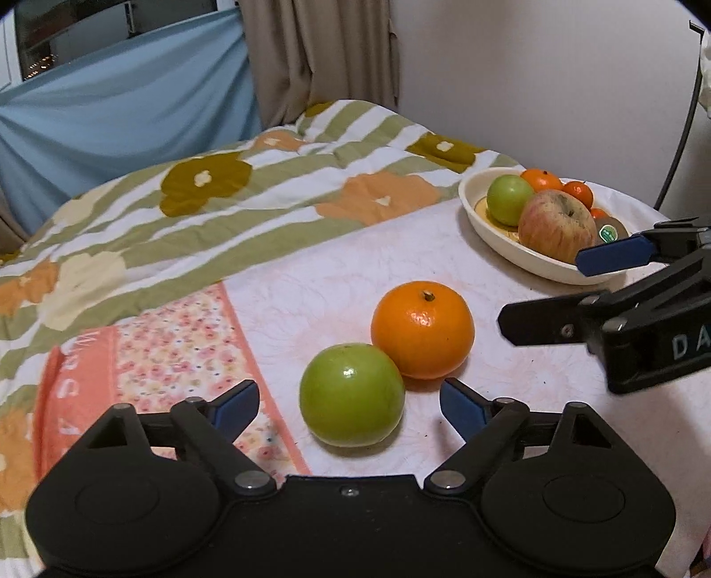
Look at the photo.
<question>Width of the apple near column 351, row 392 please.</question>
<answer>about 5cm</answer>
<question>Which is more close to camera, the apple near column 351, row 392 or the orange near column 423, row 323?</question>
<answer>the apple</answer>
